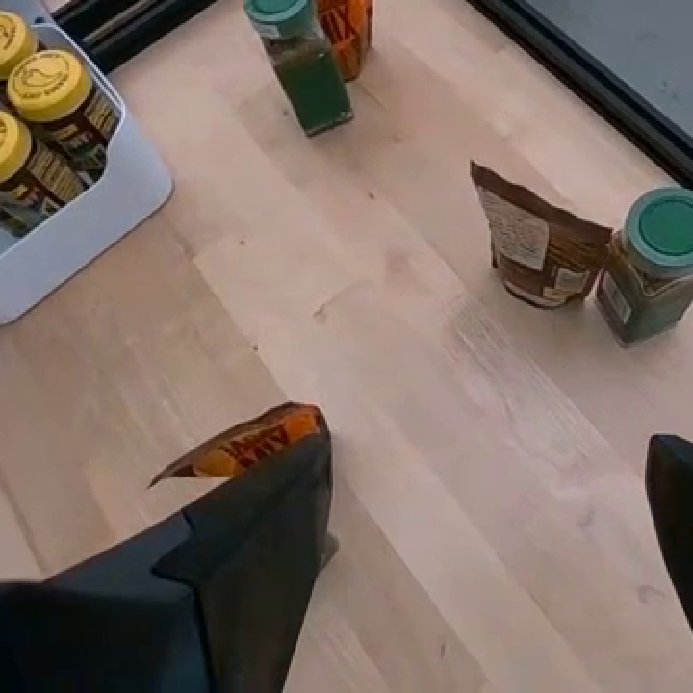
To get the green-lidded jar seen at (665, 243) more centred, should the arm rotate the camera a bit left? no
If the yellow-lidded spice jar seen at (56, 97) started tipping sideways toward the brown packet seen at (549, 247), which side of the yellow-lidded spice jar seen at (56, 97), right or left as the camera sees it, would need a brace? right
Which of the brown packet seen at (549, 247) or the yellow-lidded spice jar seen at (56, 97) survives longer if the picture is cropped downward from its top? the brown packet
Which way should the yellow-lidded spice jar seen at (56, 97) slide to reach the nearer side edge of the photo, left or right? left
Trading the positions of the green-lidded jar seen at (665, 243) and the brown packet seen at (549, 247), which of them, the green-lidded jar seen at (665, 243) or the brown packet seen at (549, 247), moves to the right? the brown packet
